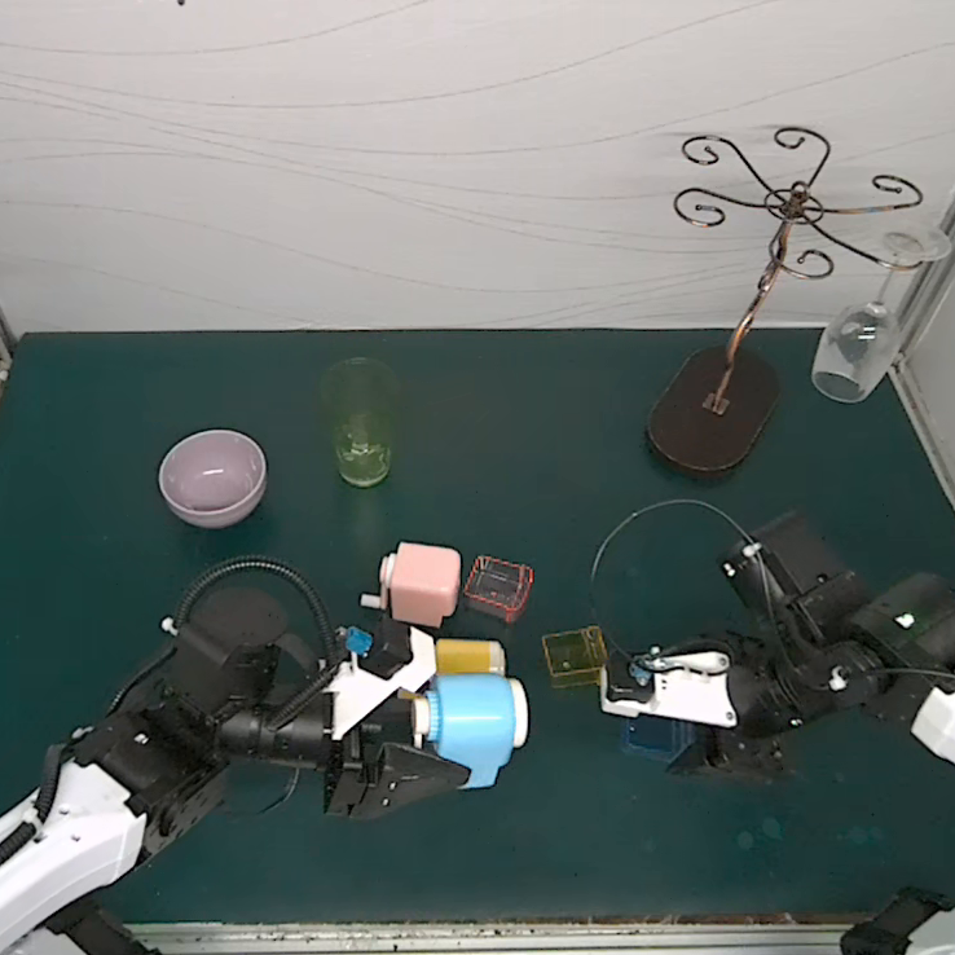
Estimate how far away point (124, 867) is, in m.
0.568
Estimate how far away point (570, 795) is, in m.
0.880
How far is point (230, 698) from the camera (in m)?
0.630
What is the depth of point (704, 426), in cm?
113.0
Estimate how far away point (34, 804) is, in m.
0.543
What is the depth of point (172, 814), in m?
0.589
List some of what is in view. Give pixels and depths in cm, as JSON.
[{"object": "lilac ceramic bowl", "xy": [215, 476], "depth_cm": 104.7}, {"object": "green glass tumbler", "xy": [359, 390], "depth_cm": 100.9}, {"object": "copper glass holder stand", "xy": [720, 404], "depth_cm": 114.4}, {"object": "red transparent tray", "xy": [502, 594], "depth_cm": 99.5}]
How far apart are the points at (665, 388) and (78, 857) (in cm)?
84.9
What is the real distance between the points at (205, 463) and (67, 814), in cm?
52.6
